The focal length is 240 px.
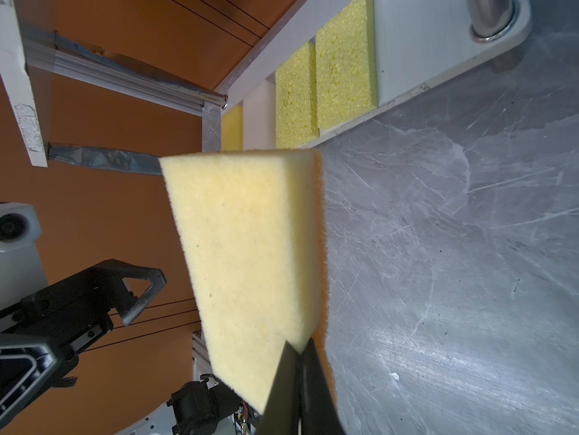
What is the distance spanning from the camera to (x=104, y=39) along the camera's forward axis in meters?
0.601

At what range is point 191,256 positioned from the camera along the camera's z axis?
111 mm

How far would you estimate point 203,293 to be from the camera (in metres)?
0.115

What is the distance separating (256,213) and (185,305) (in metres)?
0.862

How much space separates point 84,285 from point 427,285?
14.25 inches

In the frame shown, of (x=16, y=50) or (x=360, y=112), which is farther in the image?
(x=360, y=112)

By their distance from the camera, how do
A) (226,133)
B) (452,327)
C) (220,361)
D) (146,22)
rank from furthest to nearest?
(146,22) > (226,133) > (452,327) > (220,361)

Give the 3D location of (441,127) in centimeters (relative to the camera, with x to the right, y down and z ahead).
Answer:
(17.3, -9.6, 26.6)

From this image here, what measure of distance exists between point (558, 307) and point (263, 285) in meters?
0.266

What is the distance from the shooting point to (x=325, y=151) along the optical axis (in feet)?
1.310

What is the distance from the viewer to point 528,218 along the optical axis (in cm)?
21.1

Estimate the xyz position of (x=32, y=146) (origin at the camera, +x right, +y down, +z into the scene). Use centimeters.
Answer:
(-29.5, -7.7, 29.2)

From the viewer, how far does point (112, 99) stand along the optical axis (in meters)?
0.720

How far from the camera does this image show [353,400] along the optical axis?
351mm

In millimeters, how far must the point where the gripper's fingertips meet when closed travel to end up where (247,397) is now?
45

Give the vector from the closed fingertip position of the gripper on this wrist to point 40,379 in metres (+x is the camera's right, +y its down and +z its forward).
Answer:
(-0.152, 0.043, 0.060)

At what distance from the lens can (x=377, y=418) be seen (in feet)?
1.053

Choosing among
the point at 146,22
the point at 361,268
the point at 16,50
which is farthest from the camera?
the point at 146,22

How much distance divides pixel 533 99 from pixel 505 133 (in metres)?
0.032

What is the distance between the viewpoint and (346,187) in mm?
366

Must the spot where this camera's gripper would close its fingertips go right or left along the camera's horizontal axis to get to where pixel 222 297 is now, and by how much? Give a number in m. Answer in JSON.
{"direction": "left", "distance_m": 0.031}

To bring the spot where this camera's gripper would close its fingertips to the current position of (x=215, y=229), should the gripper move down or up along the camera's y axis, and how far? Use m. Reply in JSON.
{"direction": "up", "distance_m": 0.044}

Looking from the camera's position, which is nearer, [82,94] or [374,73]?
[374,73]

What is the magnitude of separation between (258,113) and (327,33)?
14.6 cm

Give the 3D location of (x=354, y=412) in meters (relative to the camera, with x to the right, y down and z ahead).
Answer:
(0.094, 0.257, 0.348)

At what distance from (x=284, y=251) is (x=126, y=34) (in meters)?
0.764

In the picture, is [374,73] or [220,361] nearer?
[220,361]
